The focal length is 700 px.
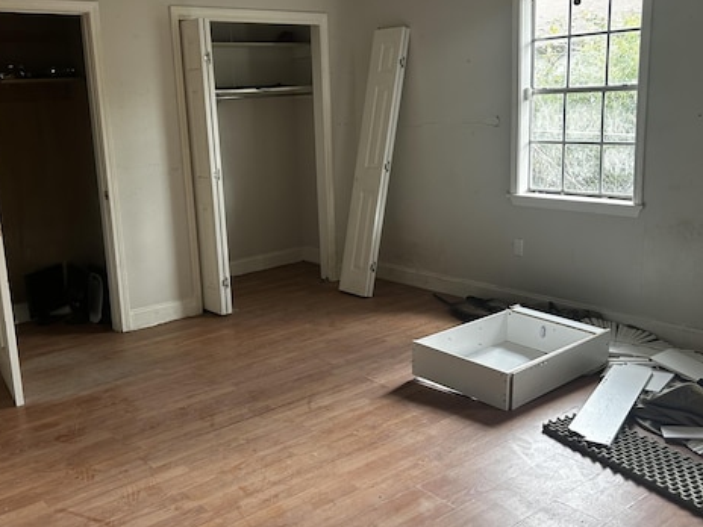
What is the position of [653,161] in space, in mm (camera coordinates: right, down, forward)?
(1770, -602, 4211)

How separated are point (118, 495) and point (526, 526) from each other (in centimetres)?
159

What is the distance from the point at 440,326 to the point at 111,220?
7.62 feet

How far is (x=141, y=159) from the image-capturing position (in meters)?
4.74

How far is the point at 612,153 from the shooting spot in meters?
4.45

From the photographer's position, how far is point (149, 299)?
16.2 ft

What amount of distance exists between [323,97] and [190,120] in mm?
1257

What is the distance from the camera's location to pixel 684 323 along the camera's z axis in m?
4.26

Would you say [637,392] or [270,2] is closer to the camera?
[637,392]

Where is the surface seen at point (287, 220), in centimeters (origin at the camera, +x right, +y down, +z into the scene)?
(-61, -41, 659)

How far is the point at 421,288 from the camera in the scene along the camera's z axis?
5.71 metres

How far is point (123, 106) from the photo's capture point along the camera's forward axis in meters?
4.59

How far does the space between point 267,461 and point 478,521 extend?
95 centimetres

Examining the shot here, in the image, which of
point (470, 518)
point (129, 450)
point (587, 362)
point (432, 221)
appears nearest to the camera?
point (470, 518)

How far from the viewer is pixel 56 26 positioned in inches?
196

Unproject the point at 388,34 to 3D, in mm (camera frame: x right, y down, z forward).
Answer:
(282, -1761, 5378)

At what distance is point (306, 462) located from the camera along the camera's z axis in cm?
307

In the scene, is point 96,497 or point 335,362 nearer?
point 96,497

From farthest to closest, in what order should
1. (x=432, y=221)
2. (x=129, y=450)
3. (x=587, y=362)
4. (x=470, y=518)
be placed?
(x=432, y=221) > (x=587, y=362) > (x=129, y=450) > (x=470, y=518)

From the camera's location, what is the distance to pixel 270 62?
20.2 feet

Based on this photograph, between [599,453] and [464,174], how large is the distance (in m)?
2.63

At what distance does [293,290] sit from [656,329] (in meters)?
2.72

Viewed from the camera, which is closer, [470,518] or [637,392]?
[470,518]
